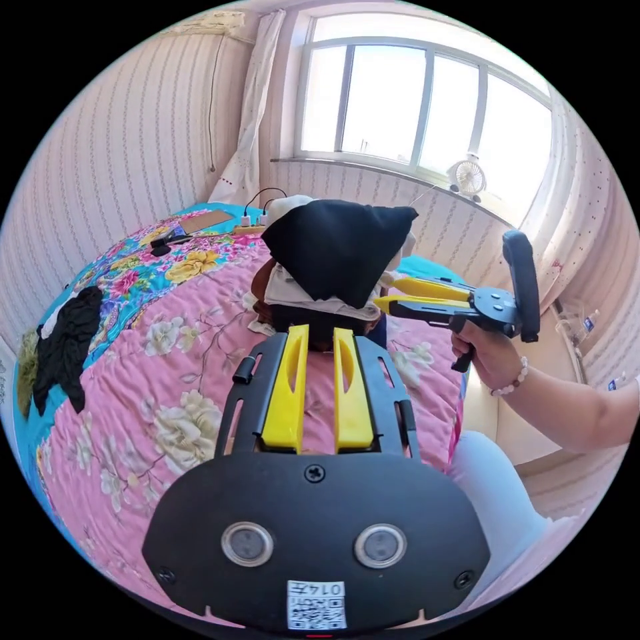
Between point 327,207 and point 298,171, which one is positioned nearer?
point 327,207

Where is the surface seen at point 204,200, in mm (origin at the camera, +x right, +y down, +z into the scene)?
(-1232, -1312, 1454)

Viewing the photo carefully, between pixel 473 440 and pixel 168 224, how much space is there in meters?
2.110

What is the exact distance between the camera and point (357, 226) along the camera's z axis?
34.7 centimetres

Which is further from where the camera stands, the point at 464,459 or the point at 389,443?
the point at 464,459

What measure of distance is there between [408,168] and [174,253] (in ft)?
5.895

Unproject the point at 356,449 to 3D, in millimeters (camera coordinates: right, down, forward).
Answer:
(13, 47, 62)

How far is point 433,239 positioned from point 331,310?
4.767ft

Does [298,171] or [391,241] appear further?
[298,171]

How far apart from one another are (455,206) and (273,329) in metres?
1.566

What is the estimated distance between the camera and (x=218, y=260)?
28.94 inches

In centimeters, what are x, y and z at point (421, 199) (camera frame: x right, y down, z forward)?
(76.6, -99.3, 115.1)

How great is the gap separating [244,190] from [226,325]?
6.108ft

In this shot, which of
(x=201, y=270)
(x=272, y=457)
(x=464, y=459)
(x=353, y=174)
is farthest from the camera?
(x=353, y=174)

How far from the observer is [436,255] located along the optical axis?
1373 millimetres

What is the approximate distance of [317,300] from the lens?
400mm

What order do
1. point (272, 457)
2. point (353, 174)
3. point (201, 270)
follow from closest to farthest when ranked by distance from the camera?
point (272, 457) → point (201, 270) → point (353, 174)

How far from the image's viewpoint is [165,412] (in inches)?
12.46

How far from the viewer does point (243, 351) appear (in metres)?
0.446

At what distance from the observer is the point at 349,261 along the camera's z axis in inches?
13.62

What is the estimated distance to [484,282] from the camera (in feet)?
4.101

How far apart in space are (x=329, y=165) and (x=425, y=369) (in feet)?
5.729

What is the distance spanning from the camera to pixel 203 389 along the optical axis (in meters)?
0.369
